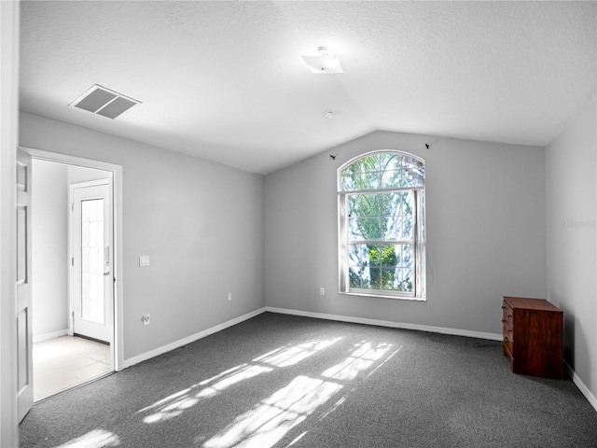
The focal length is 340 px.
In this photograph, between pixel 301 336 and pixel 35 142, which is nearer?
pixel 35 142

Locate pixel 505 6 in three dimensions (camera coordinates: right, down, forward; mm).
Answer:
(1064, -1122, 1760)

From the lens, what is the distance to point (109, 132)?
133 inches

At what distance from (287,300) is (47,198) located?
12.3 ft

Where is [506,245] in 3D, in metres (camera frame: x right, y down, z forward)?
(2.57, 0.27, 4.23)

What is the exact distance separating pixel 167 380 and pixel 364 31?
329cm

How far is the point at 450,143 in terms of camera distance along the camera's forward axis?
14.9ft

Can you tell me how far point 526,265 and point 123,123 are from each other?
4.73 metres

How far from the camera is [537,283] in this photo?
4.08m

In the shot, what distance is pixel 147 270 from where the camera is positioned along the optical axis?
3.78 metres

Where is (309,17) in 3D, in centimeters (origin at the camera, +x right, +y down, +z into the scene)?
(7, -129, 214)

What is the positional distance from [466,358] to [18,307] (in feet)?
13.3

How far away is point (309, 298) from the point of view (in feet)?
17.9

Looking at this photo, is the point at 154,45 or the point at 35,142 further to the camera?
the point at 35,142

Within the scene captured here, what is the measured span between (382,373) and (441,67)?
2.73 metres

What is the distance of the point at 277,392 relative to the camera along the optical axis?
293 cm

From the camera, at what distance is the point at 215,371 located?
11.1 ft

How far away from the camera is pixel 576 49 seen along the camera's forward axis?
2.05 m

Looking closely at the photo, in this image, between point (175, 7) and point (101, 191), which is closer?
point (175, 7)

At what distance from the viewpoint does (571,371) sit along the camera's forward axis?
3.14 m

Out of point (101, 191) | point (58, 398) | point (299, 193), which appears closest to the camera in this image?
point (58, 398)

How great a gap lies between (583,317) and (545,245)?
4.64 ft

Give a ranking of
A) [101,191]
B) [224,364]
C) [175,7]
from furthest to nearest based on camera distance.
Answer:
[101,191], [224,364], [175,7]
